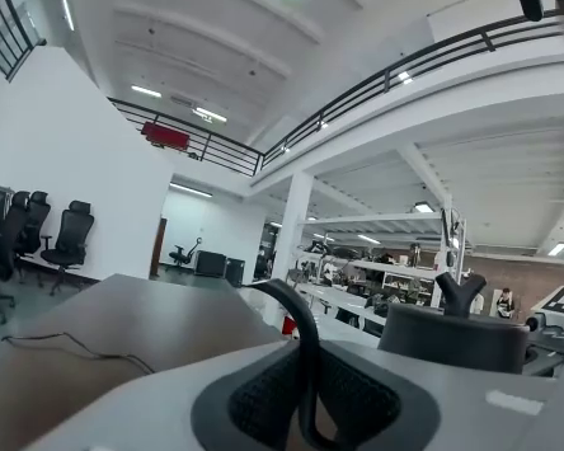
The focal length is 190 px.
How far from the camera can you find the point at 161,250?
414.5 cm

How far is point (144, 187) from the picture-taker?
2356mm

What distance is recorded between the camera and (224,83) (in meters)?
4.841

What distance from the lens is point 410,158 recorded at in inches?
63.73

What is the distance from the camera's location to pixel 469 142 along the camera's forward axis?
51.49 inches

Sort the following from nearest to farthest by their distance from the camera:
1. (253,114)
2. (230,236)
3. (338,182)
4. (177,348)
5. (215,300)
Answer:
(177,348) < (215,300) < (338,182) < (230,236) < (253,114)

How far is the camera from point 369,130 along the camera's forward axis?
1.664 m

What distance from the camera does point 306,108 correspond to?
4.576 metres

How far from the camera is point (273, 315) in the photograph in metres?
2.349

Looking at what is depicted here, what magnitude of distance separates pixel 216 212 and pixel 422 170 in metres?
4.381

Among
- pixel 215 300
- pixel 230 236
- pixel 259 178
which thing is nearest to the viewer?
pixel 215 300

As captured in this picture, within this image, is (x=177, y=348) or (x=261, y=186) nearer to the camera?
(x=177, y=348)

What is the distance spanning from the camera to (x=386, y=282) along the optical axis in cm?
567.0

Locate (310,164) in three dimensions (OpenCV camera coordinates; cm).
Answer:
(36.0, -79.9, 245.2)

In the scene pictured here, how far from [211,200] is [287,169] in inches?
100.09

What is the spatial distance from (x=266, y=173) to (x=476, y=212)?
3823mm

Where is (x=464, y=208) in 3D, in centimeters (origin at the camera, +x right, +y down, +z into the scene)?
(295.6, -37.0, 236.4)

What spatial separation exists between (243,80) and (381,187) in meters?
4.618

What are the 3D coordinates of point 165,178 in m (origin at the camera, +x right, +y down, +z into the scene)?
(-1.640, -0.688, 2.547)

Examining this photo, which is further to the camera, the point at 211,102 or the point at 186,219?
the point at 211,102

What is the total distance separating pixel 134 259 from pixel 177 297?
6.649ft

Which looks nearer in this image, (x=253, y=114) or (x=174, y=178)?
(x=174, y=178)

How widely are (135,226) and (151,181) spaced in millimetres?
650
